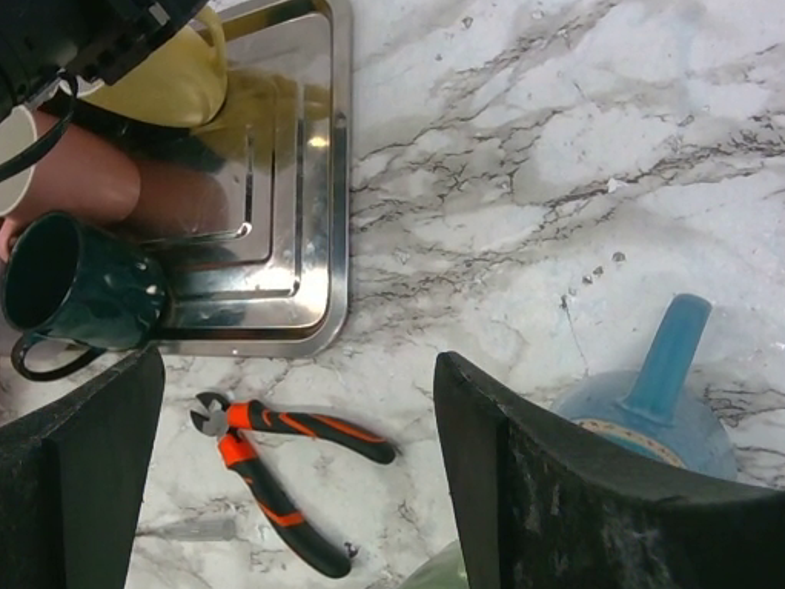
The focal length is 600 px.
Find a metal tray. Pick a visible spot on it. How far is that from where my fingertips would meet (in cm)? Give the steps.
Where the fingertips would meet: at (294, 366), depth ≈ 14.9 cm
Metal tray: at (257, 263), depth ≈ 42.8 cm
Forward = object depth - fingertip depth = 42.8 - 14.9 = 27.9 cm
Right of the fingertips ≈ -3.7 cm
Down from the fingertips ≈ -3.6 cm
Total distance = sqrt(forward^2 + right^2 + down^2) = sqrt(27.9^2 + (-3.7)^2 + (-3.6)^2) = 28.4 cm
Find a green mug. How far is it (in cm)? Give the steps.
Pixel: (83, 286)
Opposite edges: (5, 276), (143, 341)
Apparent size = sqrt((143 - 5)^2 + (341 - 276)^2) = 153 px
Actual size ≈ 11.0 cm
Distance from the camera = focal length * actual size / apparent size = 600 * 11.0 / 153 = 43.1 cm
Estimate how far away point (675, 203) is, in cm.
29.4
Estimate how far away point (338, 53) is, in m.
0.397
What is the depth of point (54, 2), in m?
0.260
